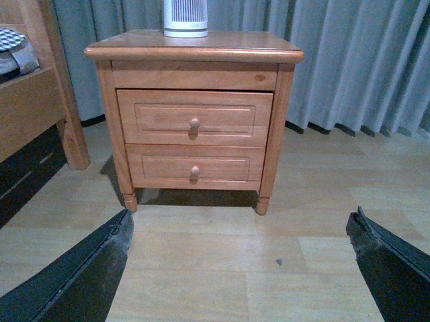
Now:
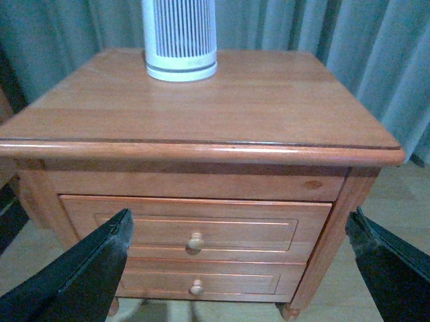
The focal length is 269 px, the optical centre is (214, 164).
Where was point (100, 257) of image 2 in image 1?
on the gripper
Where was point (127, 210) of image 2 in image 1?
on the gripper
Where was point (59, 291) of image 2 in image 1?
on the gripper
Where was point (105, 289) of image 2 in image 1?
on the gripper
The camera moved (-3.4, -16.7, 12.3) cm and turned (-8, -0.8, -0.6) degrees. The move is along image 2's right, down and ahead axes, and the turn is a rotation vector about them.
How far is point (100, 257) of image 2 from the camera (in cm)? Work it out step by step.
Same point in image 1: it moves with the camera, so can't triangulate
Depth ≈ 7.8 cm
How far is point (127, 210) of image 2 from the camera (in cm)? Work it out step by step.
Same point in image 1: it moves with the camera, so can't triangulate
Depth ≈ 9.9 cm
